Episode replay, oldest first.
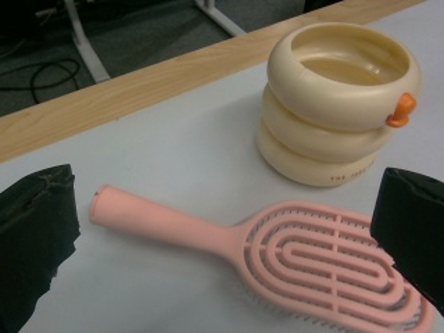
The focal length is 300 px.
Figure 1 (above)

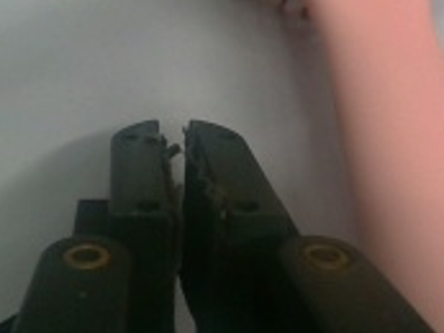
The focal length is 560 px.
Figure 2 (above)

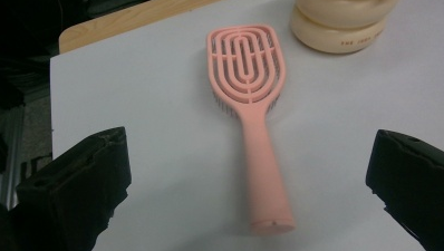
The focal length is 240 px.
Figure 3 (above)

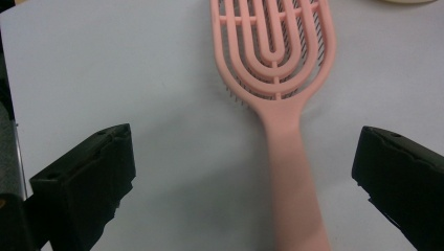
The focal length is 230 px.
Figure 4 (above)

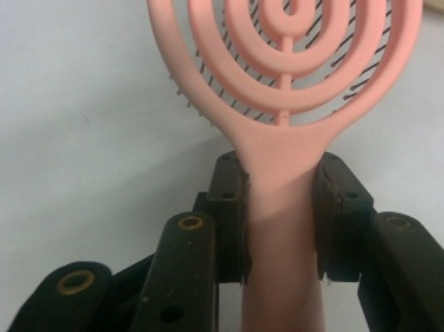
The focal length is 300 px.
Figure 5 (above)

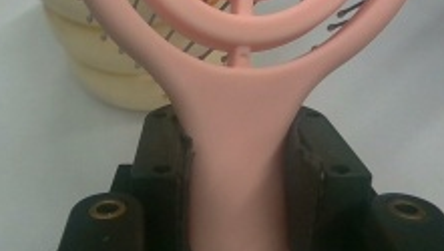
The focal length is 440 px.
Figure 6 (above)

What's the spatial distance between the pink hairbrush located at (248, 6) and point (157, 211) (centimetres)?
3.8
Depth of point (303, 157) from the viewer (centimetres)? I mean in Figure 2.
11.8
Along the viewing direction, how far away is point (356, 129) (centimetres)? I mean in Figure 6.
23.6
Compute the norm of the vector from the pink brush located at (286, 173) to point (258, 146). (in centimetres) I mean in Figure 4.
3.6
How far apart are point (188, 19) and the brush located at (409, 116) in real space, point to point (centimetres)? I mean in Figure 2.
5.1
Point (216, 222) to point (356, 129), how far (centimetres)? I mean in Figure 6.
17.3
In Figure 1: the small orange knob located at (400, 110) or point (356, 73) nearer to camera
small orange knob located at (400, 110)
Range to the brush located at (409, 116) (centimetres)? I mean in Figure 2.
9.5
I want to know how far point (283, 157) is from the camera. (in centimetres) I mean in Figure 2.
11.7
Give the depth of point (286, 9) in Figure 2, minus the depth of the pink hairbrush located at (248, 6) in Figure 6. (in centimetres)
4.7
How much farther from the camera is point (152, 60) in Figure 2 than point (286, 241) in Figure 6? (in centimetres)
3.7
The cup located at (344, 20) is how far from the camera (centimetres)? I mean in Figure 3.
23.0
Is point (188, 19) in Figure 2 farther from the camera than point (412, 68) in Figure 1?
no
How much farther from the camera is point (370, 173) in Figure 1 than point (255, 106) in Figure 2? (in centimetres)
15.7
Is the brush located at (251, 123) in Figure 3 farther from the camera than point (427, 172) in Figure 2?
yes
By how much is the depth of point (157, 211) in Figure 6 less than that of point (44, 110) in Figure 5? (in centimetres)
8.4
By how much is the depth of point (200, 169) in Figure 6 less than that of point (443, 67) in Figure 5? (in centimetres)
6.5
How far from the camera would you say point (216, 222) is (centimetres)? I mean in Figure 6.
7.9
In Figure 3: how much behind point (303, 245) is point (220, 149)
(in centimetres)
4.9
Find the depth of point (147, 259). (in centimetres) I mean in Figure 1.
21.4
